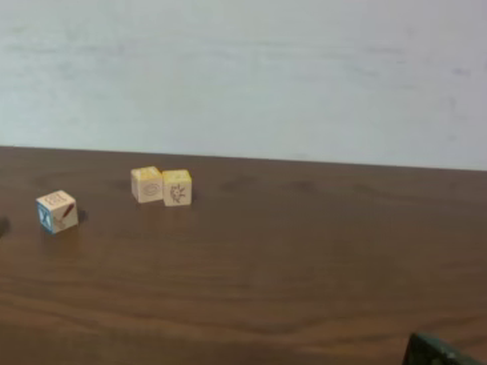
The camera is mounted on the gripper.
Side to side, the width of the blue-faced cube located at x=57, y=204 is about 3.6 cm.
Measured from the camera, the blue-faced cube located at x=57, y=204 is 42.5 cm away.
